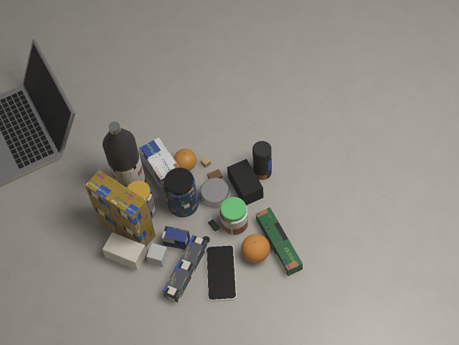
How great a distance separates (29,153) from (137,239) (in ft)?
1.542

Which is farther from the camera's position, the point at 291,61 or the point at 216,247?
the point at 291,61

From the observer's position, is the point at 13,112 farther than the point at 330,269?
Yes

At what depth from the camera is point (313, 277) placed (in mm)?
2320

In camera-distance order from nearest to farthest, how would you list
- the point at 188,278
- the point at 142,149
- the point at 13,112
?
the point at 188,278, the point at 142,149, the point at 13,112

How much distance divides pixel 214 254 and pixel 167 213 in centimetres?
19.3

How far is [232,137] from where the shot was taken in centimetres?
256.0

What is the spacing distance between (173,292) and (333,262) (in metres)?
0.440

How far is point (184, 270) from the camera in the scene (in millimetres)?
2304

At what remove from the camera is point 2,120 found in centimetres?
261.7

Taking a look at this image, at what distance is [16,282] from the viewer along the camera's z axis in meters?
2.355

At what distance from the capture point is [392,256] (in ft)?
7.681

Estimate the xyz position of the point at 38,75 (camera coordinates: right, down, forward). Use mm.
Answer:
(-570, -290, 2563)

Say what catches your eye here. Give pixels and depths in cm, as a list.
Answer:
- can (262, 159): 238.1 cm
- block (125, 251): 232.7 cm

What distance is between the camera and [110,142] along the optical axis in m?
2.254

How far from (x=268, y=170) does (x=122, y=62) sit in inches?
24.73

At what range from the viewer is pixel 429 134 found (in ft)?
8.310

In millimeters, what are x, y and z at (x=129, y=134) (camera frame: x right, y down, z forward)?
(-265, -102, 2280)
